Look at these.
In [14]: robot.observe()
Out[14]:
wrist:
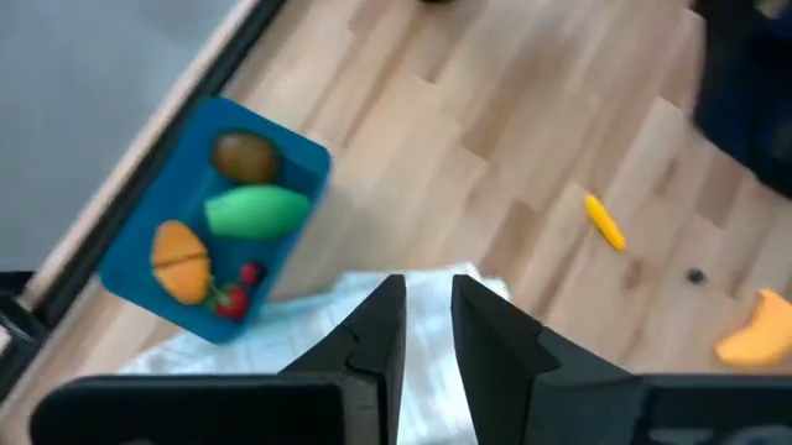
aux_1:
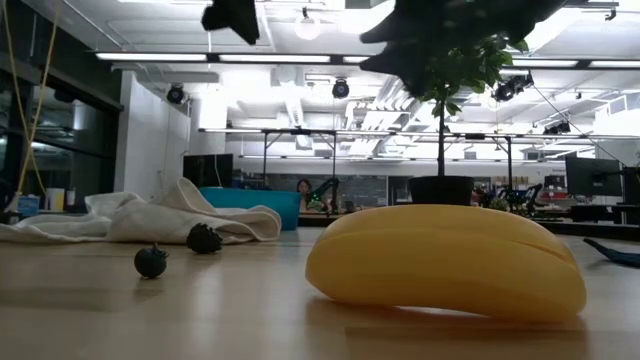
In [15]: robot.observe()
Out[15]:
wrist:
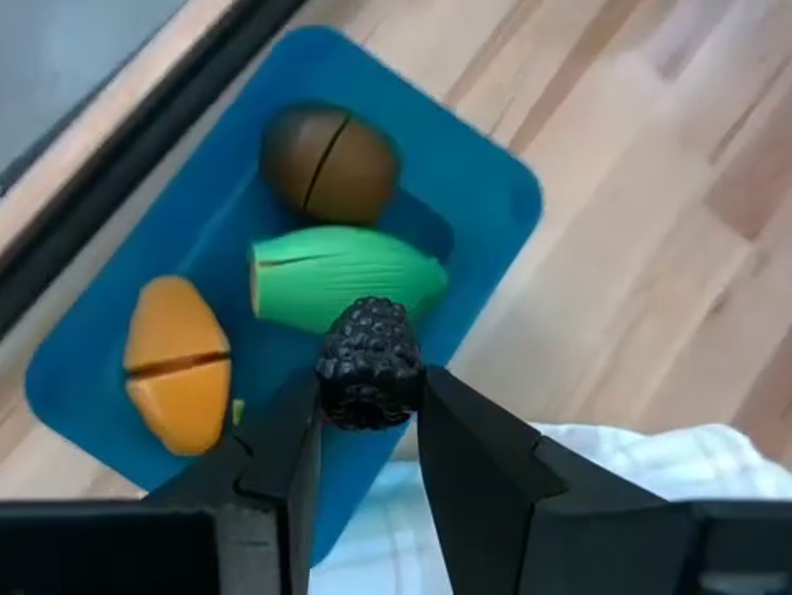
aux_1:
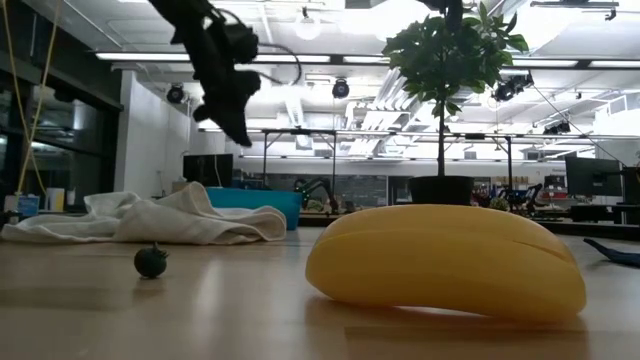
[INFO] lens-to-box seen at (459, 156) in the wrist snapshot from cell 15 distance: 23.4 cm
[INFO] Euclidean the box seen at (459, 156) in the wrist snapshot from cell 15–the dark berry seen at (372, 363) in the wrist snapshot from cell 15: 16.0 cm
